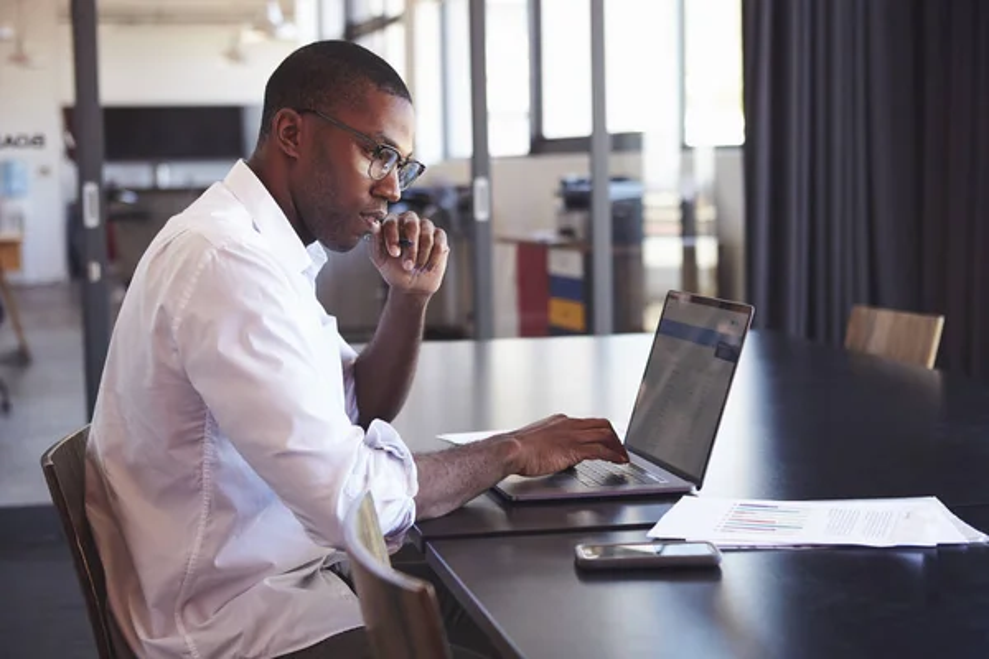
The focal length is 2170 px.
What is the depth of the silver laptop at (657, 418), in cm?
270.2
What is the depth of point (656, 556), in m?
2.256
